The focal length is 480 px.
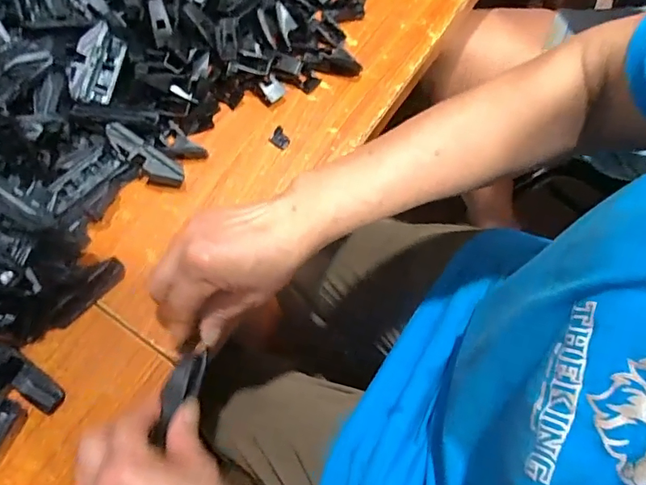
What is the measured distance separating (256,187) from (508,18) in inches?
15.26

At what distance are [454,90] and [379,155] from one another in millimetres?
339

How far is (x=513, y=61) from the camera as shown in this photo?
582 mm

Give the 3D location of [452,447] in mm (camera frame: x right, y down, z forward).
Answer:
(103, 163, 376)

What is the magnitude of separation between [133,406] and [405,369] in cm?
25.1

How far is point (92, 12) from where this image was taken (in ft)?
1.44

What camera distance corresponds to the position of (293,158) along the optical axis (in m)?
0.43

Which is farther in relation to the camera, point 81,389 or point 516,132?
point 81,389

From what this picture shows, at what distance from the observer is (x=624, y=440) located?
8.07 inches

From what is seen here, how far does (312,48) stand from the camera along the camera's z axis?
1.523ft

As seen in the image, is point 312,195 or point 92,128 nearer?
point 312,195

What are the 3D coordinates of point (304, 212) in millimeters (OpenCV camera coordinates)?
(-13, -20, 325)

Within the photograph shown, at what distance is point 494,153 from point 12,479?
0.42m

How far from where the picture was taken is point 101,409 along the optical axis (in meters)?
0.36

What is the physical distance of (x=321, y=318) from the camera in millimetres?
670

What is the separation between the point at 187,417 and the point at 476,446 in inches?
8.06

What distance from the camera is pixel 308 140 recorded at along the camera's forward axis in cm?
43.2

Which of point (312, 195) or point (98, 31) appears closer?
point (312, 195)

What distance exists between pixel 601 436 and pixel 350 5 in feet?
1.39

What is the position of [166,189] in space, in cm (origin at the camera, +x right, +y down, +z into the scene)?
(-13.8, -4.6, 41.8)

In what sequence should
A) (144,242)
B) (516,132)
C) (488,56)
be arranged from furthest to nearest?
(488,56) → (144,242) → (516,132)

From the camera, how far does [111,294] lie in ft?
1.27

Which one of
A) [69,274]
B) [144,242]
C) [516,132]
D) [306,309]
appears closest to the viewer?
[516,132]
